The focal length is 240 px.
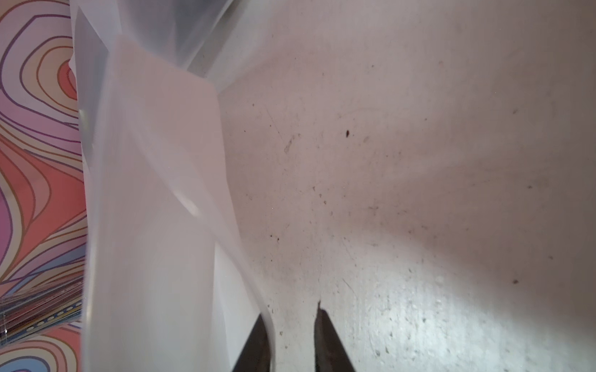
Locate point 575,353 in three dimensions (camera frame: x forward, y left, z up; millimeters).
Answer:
(90, -102, -57)

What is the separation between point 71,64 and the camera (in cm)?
51.0

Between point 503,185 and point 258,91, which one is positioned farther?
point 258,91

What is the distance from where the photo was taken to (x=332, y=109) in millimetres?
142

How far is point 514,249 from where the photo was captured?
0.098 m

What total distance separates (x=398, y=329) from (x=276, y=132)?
133 millimetres

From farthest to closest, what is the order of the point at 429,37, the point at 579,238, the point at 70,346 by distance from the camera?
the point at 70,346 → the point at 429,37 → the point at 579,238

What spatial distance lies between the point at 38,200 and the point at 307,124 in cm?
68.1

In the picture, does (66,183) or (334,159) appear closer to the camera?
(334,159)

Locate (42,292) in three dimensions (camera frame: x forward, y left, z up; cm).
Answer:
(45.0, 48.7, -19.0)

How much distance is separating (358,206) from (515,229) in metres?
0.066

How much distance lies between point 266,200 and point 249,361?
0.386 ft

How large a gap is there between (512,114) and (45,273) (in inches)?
31.58

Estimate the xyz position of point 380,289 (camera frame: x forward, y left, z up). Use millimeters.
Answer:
(133, -45, -53)

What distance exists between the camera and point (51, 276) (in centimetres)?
53.2

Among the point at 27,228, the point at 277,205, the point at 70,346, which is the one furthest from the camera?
the point at 70,346

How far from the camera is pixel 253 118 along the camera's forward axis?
181 millimetres

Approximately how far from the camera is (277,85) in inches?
6.54

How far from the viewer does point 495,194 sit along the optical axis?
101 millimetres

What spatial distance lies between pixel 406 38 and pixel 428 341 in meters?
0.138

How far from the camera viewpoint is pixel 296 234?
0.546 feet

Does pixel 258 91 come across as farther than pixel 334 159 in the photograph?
Yes

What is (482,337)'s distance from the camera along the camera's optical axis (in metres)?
0.107
